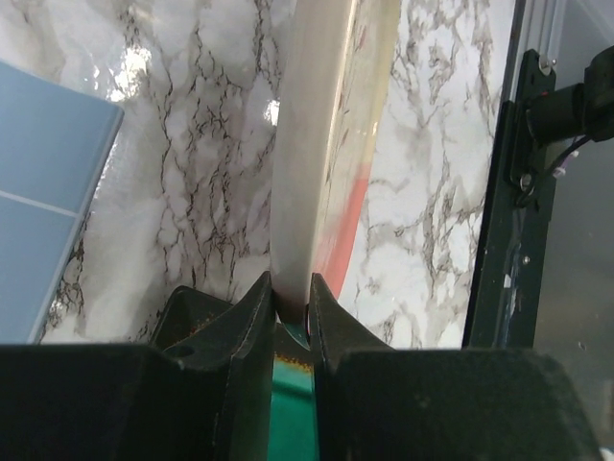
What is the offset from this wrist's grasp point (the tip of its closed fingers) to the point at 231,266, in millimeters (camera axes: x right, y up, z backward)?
(-51, -4, -127)

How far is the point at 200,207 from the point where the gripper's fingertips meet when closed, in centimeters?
14.2

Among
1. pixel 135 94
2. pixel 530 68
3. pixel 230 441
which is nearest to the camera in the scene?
pixel 230 441

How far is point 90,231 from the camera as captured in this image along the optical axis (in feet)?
0.754

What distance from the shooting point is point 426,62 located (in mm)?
401

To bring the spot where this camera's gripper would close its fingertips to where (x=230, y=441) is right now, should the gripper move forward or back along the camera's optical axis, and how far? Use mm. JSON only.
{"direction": "back", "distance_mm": 83}

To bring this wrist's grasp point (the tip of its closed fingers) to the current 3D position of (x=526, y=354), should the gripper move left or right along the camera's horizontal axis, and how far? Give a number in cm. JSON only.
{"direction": "right", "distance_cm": 2.6}

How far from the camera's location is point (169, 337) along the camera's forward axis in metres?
0.228

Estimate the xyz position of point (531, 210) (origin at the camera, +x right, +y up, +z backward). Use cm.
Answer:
(29.1, 3.2, -49.0)

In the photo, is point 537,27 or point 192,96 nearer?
point 192,96

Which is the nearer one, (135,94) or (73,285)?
(73,285)

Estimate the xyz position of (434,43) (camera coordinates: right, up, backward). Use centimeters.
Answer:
(13.7, 21.0, -40.9)

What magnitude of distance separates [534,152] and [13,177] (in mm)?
539

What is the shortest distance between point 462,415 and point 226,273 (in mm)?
255

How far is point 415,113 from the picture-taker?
1.273 ft

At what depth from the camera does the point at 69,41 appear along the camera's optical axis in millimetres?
229

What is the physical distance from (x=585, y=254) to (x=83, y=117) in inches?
26.06

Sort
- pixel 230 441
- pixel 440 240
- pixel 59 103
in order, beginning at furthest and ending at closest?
1. pixel 440 240
2. pixel 59 103
3. pixel 230 441

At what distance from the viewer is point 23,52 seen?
0.710 ft

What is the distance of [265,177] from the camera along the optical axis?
0.294 meters

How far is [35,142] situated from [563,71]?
0.674 meters

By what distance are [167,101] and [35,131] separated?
0.081 m

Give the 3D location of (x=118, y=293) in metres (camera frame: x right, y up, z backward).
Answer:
(-0.121, -0.037, -0.236)

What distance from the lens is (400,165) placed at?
37.3 cm

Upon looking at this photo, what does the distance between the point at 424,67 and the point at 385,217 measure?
174mm

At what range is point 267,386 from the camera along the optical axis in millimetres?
106

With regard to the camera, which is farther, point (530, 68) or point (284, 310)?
point (530, 68)
